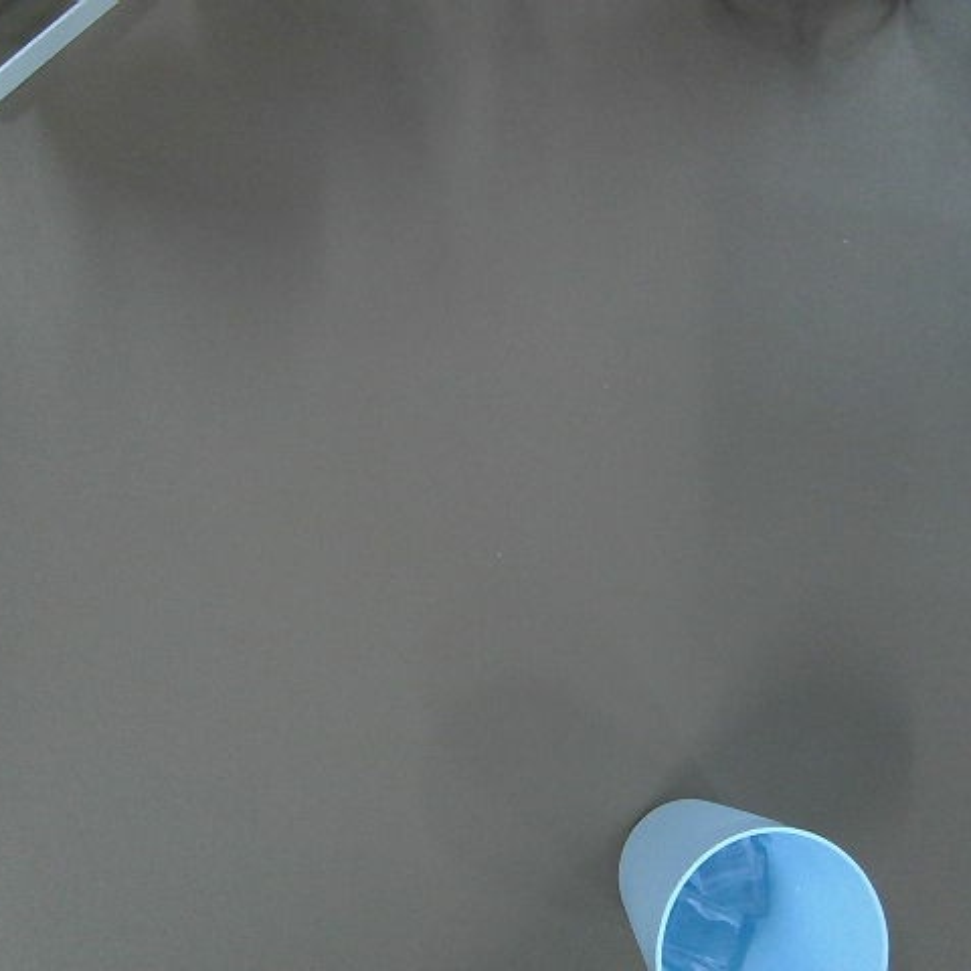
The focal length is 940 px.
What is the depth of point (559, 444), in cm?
38.2
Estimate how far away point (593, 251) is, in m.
0.390
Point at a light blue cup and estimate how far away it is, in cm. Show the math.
Position in the image: (822, 921)
Edges: (620, 885), (870, 885)
Apparent size = 870 - 620 = 250 px
Actual size: about 8.7 cm
Depth = focal length * actual size / apparent size = 940 * 8.7 / 250 = 32.7 cm
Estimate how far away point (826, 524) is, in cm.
39.4
